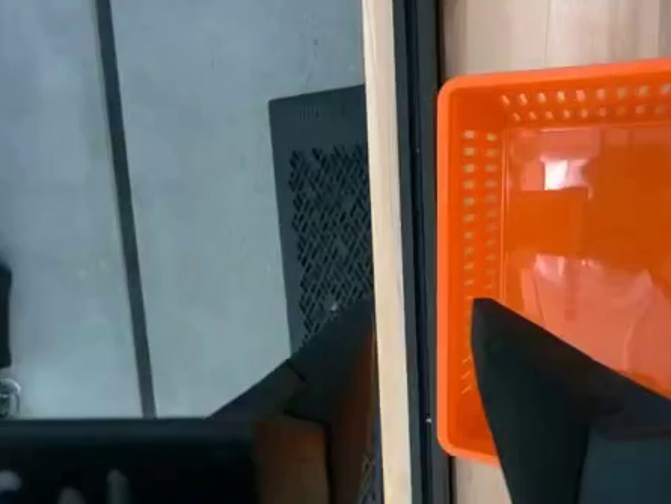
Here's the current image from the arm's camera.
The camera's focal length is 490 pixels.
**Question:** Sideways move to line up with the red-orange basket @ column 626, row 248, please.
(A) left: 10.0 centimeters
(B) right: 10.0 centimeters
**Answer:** B

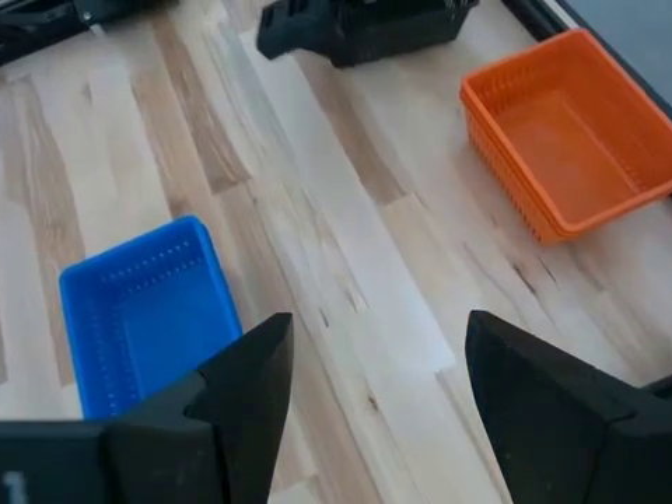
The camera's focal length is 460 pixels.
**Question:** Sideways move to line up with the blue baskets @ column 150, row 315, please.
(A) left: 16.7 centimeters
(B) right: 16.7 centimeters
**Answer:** A

